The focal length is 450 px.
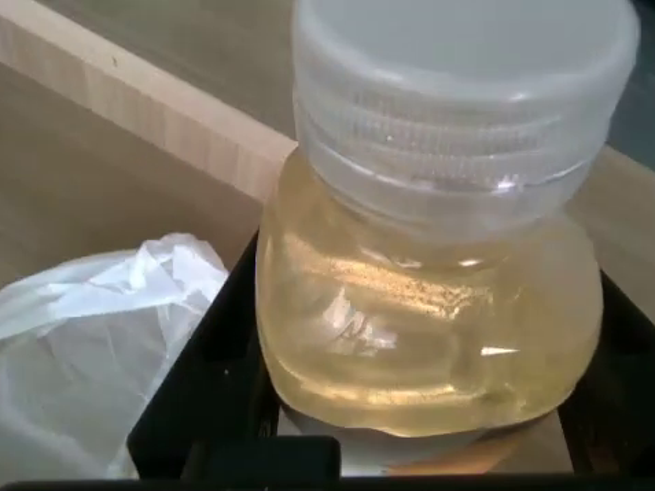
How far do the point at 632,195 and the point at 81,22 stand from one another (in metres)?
0.429

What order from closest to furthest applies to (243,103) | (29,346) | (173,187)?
(243,103) → (29,346) → (173,187)

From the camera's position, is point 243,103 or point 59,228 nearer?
point 243,103

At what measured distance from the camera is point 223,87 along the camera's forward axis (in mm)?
297

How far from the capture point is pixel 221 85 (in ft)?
0.974

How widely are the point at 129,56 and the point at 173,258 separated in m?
0.153

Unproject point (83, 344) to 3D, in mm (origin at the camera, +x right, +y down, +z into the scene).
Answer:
(-219, 89, 420)

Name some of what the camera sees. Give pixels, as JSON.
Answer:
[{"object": "bottle", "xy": [435, 273]}]

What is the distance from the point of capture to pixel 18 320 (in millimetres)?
392

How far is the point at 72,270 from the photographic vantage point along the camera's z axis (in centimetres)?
39.3

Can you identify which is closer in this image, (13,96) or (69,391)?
(69,391)

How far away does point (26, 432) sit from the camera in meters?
0.376

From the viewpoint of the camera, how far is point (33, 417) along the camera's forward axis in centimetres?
38.2

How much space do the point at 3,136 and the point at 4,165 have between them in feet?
0.146

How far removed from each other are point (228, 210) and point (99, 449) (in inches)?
11.01

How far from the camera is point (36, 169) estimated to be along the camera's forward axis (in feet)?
1.722

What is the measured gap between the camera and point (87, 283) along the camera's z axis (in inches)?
15.52

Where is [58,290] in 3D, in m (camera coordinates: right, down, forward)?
(-0.227, 0.038, 0.398)
